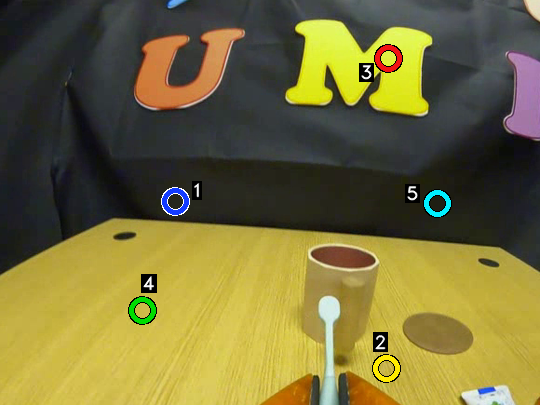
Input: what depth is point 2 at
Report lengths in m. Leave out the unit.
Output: 0.222
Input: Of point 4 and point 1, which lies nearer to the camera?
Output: point 4
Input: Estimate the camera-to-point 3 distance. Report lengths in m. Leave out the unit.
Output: 0.604
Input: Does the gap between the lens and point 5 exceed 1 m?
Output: no
